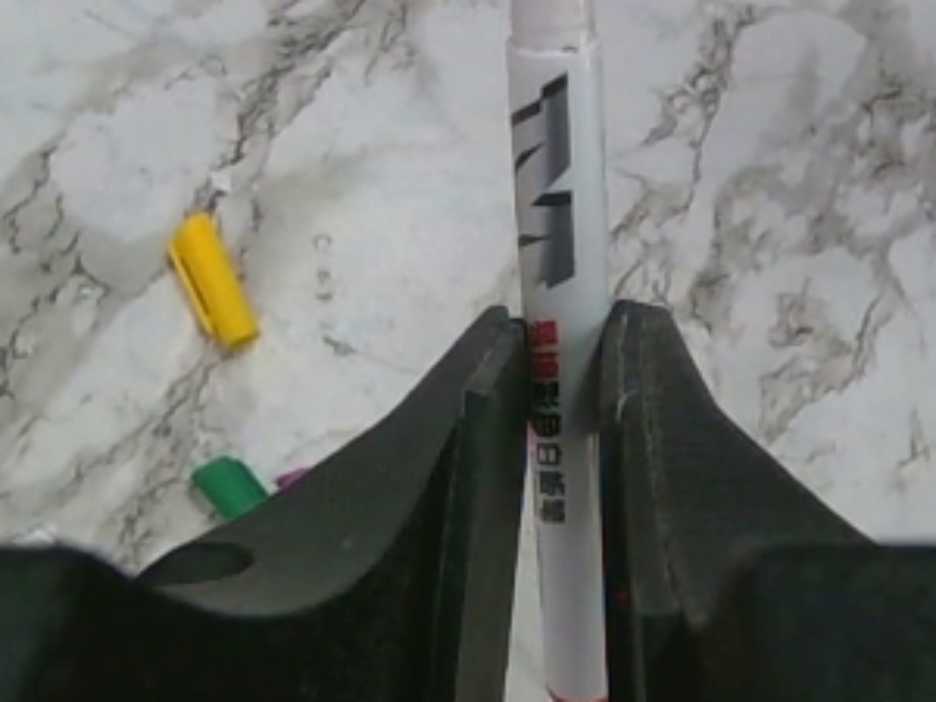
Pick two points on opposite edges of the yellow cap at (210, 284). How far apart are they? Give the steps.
True size ≈ 4.1 cm
Opposite edges: (185, 223), (237, 346)
Size in the image = sqrt((237 - 185)^2 + (346 - 223)^2) = 134 px
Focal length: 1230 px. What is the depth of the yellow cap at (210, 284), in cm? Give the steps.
Depth = focal length * true size / size in the image = 1230 * 4.1 / 134 = 37.6 cm
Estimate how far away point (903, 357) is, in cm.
47.1
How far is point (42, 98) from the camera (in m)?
0.378
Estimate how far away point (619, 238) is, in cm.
44.4
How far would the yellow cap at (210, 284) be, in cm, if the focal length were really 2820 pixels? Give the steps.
Depth = focal length * true size / size in the image = 2820 * 4.1 / 134 = 86.3 cm
